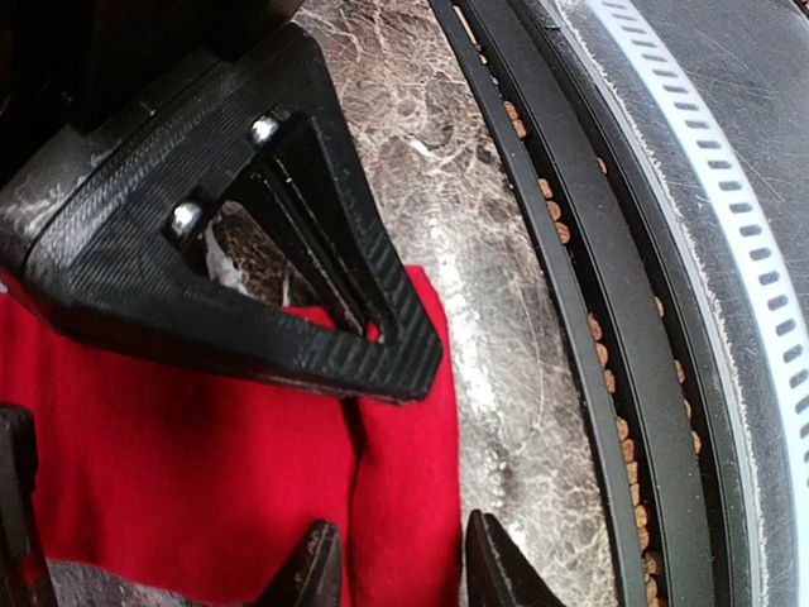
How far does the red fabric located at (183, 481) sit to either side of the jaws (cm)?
left by 5.5 cm
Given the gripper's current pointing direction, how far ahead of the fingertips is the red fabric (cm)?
around 0.6 cm
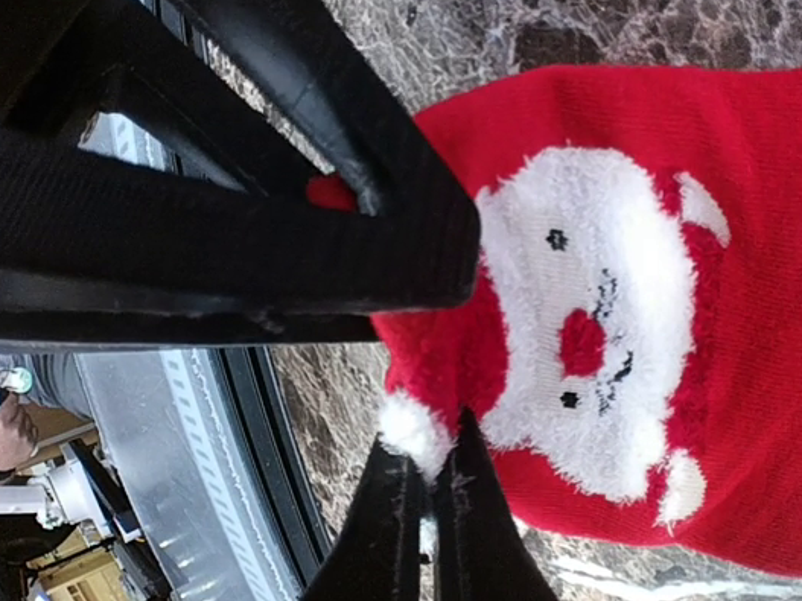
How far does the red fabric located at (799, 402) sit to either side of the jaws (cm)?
right by 5.7 cm
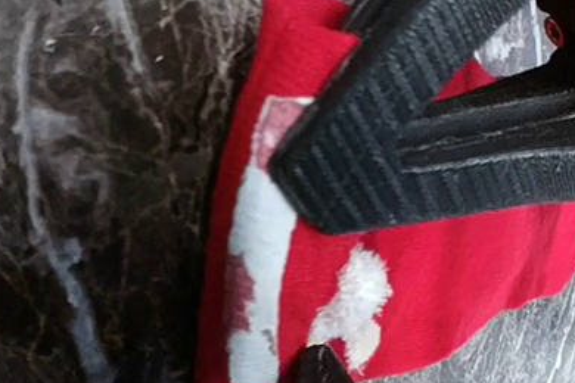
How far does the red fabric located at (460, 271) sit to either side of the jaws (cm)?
right by 6.3 cm
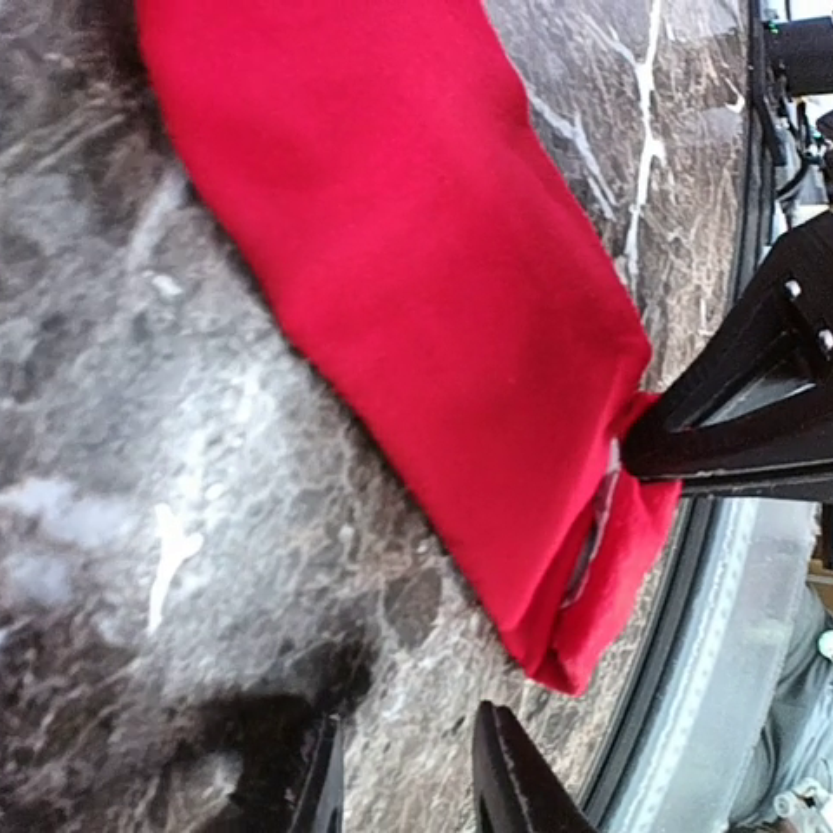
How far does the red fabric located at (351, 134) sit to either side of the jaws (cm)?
left by 0.9 cm
